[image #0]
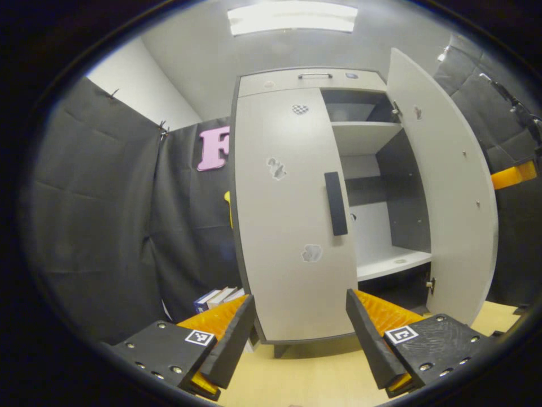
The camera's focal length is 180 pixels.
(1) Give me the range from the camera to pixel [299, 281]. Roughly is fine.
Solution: It's 0.38 m away.
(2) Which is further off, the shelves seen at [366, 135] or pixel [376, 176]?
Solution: Pixel [376, 176] is more distant.
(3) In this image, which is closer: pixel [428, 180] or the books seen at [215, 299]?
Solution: Pixel [428, 180] is in front.
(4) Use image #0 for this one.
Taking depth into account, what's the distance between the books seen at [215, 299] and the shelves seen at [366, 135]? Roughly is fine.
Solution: 0.79 m or so.
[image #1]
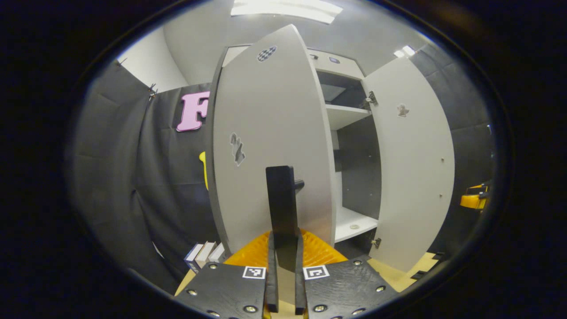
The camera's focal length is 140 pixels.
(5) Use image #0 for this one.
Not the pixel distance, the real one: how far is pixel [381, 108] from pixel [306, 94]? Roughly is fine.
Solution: approx 0.29 m
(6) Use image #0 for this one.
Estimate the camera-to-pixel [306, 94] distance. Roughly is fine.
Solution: I'd say 0.45 m.
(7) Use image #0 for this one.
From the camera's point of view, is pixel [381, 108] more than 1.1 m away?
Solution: No.
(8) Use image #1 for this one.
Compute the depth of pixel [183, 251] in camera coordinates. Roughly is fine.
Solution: The camera is 0.58 m from pixel [183, 251].
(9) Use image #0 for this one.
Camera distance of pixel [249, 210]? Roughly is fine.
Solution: 0.43 m from the camera.
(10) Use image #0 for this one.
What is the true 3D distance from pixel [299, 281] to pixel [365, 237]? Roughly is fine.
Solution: It comes to 0.40 m.
